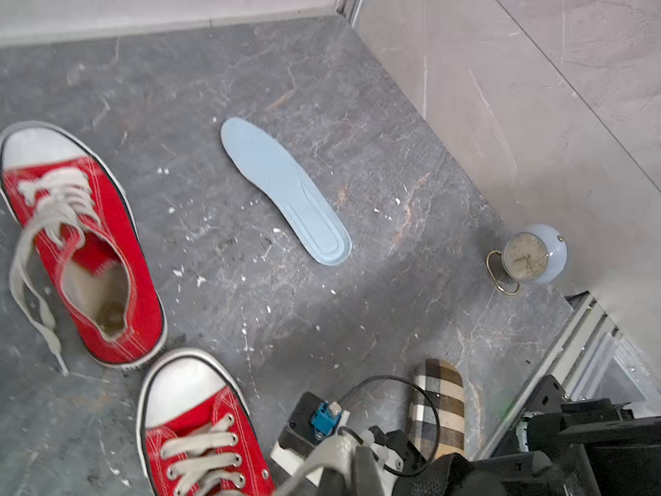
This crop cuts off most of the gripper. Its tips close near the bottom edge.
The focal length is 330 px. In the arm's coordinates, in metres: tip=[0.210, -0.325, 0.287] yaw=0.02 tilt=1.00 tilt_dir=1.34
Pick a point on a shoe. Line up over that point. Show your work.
Shoe: pixel (62, 192)
Spot straight below the gripper: (250, 471)
Gap right in the image ≈ -0.200 m
Gap up in the image ≈ 0.209 m
Image right, in the arm's axes = (cos(yaw), sin(yaw)) = (cos(0.02), sin(0.02)) = (1.000, 0.020)
Image up, in the arm's axes = (-sin(yaw), cos(yaw)) = (-0.020, 1.000)
Move = gap right × image right + gap up × image up = -0.200 × (1.000, 0.020) + 0.209 × (-0.020, 1.000) = (-0.204, 0.205) m
New position = tip + move = (0.210, -0.325) + (-0.204, 0.205) = (0.006, -0.120) m
Distance to move = √((-0.204)² + 0.205²) = 0.289 m
Lined up before the move (within 0.02 m)? 0.289 ≥ 0.02, so no
